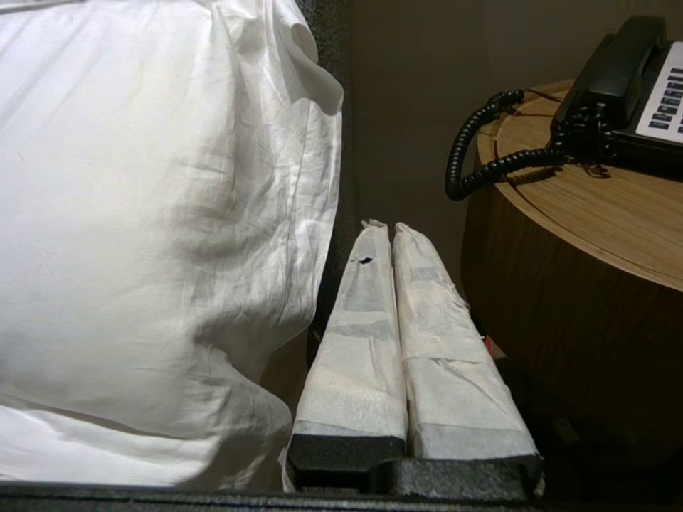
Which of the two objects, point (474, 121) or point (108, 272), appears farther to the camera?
point (474, 121)

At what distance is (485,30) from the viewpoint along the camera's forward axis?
62.0 centimetres

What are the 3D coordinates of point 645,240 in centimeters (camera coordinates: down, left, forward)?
(-1.1, -22.2, 33.1)

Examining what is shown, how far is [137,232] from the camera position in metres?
0.257

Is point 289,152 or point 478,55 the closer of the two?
point 289,152

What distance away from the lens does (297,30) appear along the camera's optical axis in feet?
1.189

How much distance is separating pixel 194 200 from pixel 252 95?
0.435 ft

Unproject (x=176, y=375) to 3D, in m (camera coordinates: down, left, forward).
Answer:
(0.063, 0.086, 0.243)

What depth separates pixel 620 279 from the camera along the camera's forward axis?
0.999ft

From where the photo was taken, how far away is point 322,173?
0.392 meters

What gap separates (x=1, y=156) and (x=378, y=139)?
54.6 centimetres

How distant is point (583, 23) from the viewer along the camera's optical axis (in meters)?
0.604

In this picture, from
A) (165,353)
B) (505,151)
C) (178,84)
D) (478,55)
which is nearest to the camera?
(165,353)

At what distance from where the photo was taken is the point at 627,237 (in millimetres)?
334

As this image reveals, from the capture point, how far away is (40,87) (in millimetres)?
317

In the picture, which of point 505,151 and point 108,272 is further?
point 505,151

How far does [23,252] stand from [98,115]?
0.103m

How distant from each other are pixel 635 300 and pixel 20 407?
1.235ft

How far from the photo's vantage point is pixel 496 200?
38.6 cm

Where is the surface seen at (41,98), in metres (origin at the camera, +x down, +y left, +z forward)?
(-0.105, 0.199, 0.309)

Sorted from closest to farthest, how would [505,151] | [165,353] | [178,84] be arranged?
1. [165,353]
2. [178,84]
3. [505,151]

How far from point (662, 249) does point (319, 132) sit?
0.276m

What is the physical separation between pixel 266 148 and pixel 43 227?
17.6cm
